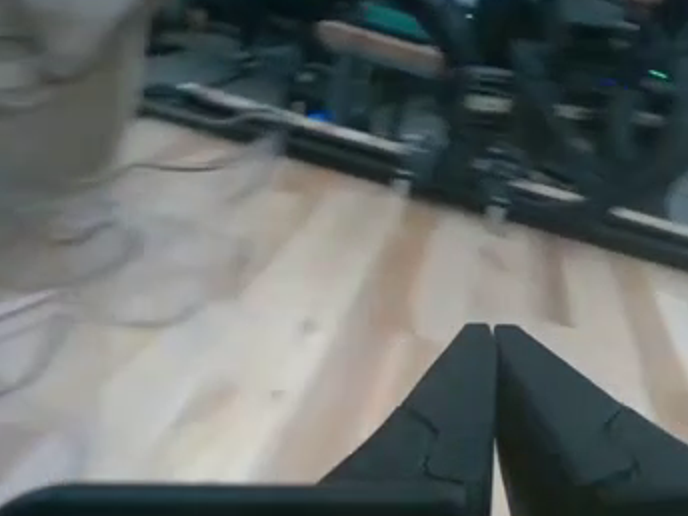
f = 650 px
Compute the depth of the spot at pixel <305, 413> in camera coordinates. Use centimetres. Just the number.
35.7
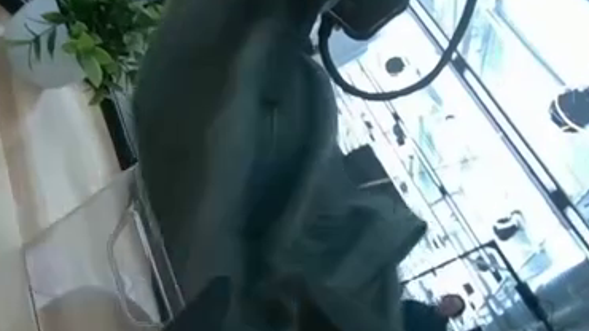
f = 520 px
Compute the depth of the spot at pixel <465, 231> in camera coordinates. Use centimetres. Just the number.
382.4
